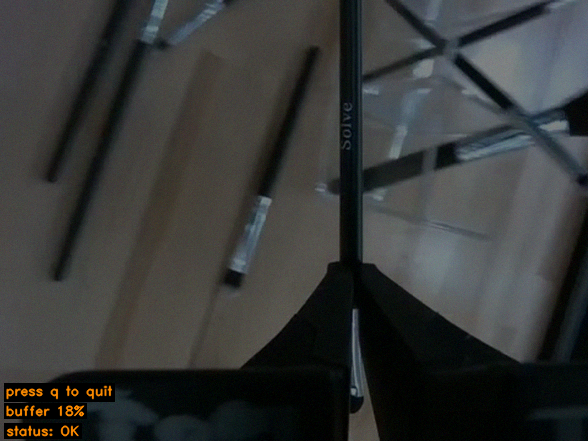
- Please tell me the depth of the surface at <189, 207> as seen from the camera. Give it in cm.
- approximately 19.3 centimeters
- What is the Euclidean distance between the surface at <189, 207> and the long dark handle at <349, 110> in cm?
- approximately 11.6 centimeters
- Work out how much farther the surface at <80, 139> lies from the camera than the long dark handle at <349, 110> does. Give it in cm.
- approximately 6.8 centimeters
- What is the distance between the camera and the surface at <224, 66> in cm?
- approximately 18.9 centimeters
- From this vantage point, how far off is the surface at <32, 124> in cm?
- approximately 15.8 centimeters
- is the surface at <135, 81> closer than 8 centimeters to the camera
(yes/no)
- no
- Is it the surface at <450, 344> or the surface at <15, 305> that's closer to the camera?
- the surface at <450, 344>
